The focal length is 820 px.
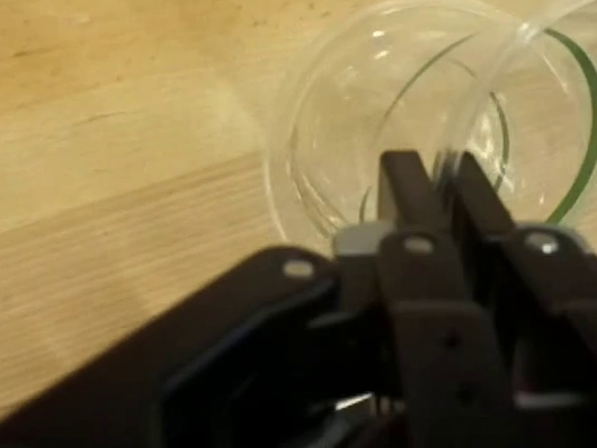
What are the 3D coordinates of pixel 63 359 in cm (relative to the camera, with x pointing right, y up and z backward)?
(-9.2, -5.3, -32.4)

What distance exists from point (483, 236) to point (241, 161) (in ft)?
0.65

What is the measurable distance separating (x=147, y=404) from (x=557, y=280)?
0.200 feet

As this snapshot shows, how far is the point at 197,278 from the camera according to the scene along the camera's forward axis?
1.078 feet

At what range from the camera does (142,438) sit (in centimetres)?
8.9

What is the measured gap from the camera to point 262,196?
1.074ft

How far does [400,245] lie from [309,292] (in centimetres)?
1.8

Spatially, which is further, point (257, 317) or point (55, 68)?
point (55, 68)

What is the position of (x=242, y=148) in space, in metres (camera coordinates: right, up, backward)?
(-0.022, 0.030, -0.323)

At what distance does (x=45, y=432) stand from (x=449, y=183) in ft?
0.31

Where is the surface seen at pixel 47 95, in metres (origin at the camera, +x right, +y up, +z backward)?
(-0.094, 0.049, -0.305)

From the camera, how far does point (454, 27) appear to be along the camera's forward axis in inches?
12.49

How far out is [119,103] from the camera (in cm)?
31.1

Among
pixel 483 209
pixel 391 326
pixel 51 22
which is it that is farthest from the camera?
pixel 51 22

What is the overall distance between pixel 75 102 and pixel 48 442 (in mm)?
238

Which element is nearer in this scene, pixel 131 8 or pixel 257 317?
pixel 257 317

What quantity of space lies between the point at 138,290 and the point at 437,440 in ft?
0.84

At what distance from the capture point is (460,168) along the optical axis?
15.9cm

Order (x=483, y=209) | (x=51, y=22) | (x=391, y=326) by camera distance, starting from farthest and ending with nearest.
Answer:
(x=51, y=22)
(x=483, y=209)
(x=391, y=326)

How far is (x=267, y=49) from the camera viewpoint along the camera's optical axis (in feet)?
1.04

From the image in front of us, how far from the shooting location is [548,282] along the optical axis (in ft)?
0.39

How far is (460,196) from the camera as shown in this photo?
0.492ft
